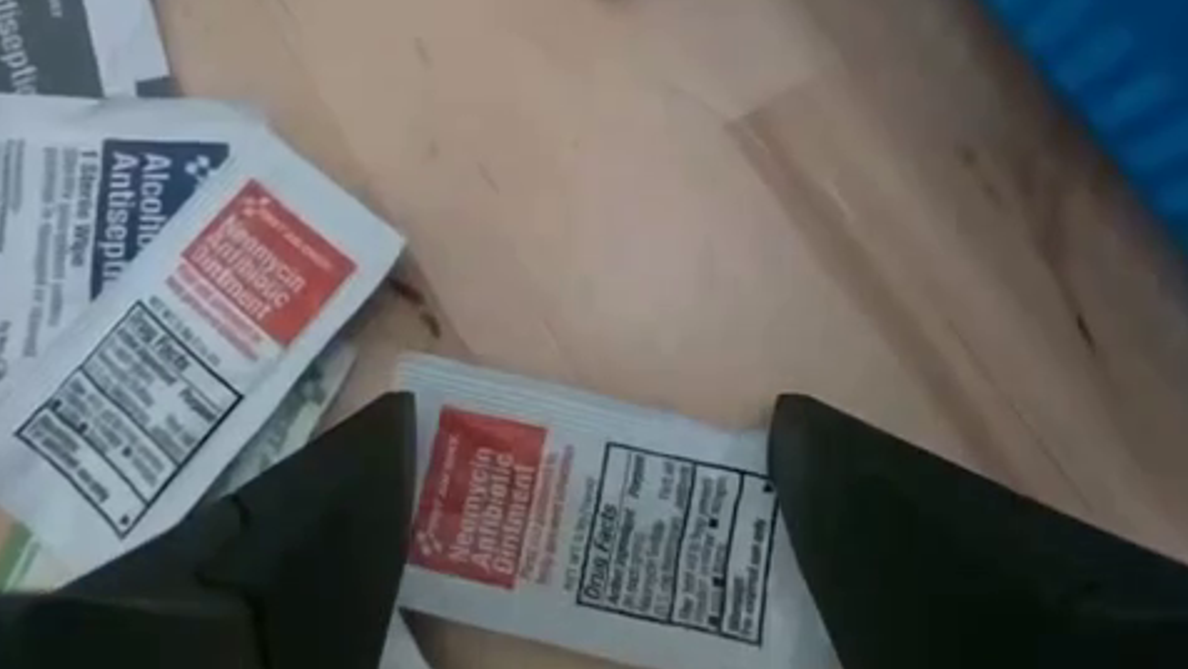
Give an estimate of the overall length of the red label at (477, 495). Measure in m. 0.019 metres end to end.
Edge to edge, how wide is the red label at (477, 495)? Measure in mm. Probably around 13 millimetres.
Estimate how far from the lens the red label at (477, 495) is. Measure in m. About 0.099 metres.
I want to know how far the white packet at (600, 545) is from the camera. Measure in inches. The white packet at (600, 545) sits about 3.8 inches away.
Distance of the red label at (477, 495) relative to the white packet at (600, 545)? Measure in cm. Looks like 1.6 centimetres.
